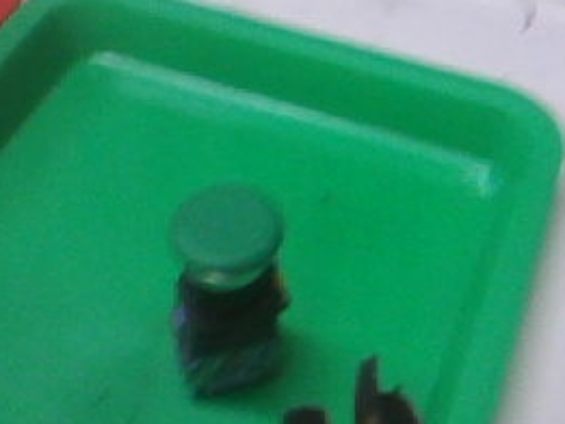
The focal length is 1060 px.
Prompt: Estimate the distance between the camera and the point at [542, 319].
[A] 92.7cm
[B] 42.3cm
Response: B

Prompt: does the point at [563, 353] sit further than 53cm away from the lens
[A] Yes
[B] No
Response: B

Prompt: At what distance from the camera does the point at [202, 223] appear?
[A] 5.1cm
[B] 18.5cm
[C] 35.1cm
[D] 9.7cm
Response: C

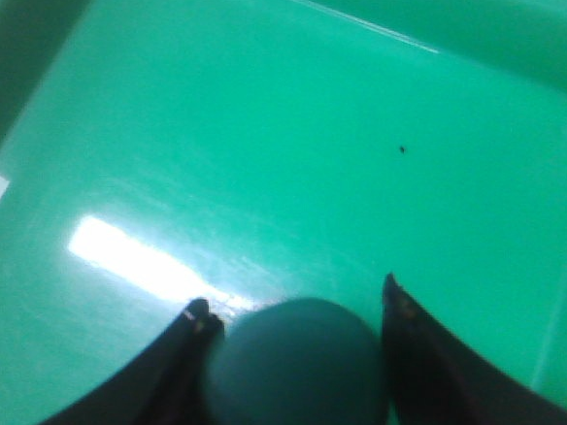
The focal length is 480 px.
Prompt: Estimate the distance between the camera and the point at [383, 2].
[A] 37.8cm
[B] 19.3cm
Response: B

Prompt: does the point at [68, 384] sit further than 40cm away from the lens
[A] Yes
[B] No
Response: B

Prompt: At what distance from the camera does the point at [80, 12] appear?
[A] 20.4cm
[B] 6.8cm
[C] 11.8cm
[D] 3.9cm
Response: A

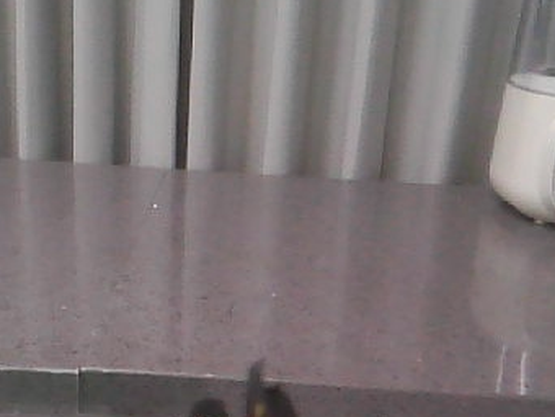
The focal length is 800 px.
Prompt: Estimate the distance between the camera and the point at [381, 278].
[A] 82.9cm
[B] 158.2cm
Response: A

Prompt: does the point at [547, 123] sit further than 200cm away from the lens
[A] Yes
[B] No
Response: B

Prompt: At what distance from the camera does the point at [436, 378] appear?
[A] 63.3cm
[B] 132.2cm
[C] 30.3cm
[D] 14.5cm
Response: A

